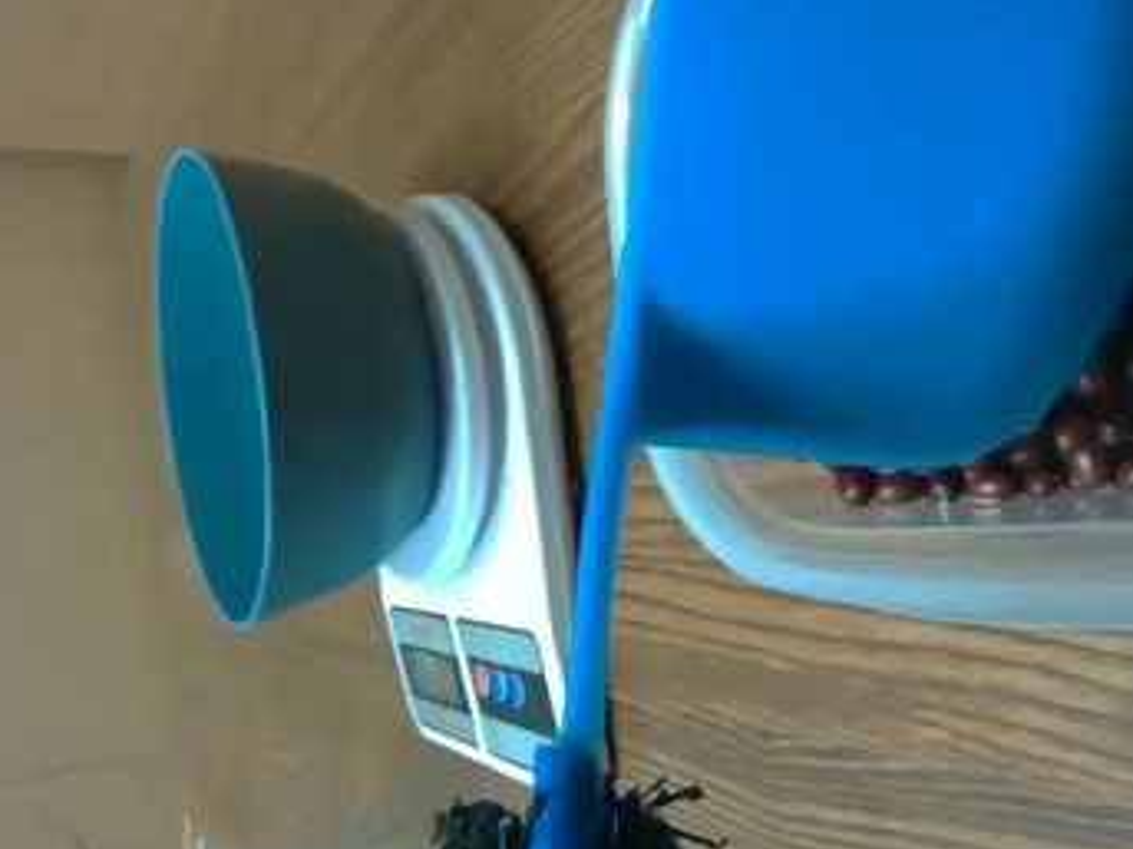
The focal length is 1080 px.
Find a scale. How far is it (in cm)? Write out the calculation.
Position in the image: (477, 576)
Edge pixels: (470, 759), (490, 218)
Size in pixels = sqrt((490 - 470)**2 + (759 - 218)**2) = 541 px
Physical size ~ 21.3 cm
Depth = focal length * physical size / size in pixels = 1080 * 21.3 / 541 = 42.5 cm
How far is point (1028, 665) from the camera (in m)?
0.218
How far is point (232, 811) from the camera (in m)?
0.925
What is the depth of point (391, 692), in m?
0.552
